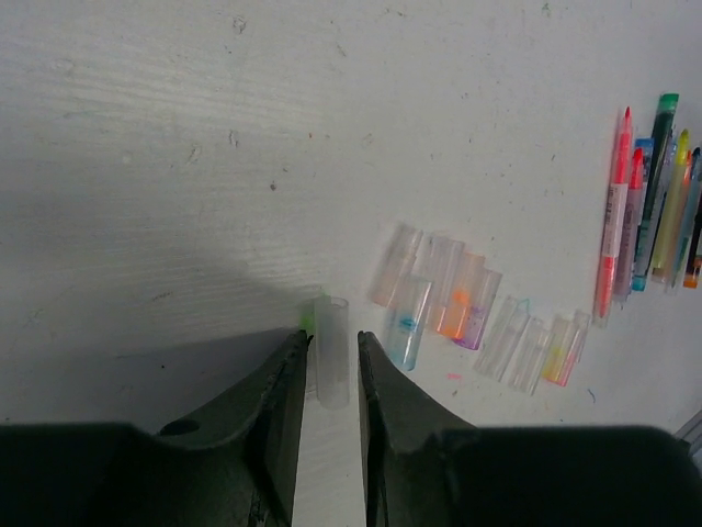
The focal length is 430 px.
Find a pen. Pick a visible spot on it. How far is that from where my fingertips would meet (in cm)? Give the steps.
Where the fingertips would meet: at (334, 338), depth ≈ 14.8 cm
Pen: at (618, 181), depth ≈ 26.7 cm
Ahead = object depth − fingertip depth = 26.7 − 14.8 = 11.9 cm
Right of the fingertips ≈ 17.2 cm
Down from the fingertips ≈ -7.8 cm
Distance = √(ahead² + right² + down²) = √(11.9² + 17.2² + (-7.8)²) = 22.3 cm
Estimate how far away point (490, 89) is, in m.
0.183
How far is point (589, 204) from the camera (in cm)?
25.9
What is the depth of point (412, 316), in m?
0.184
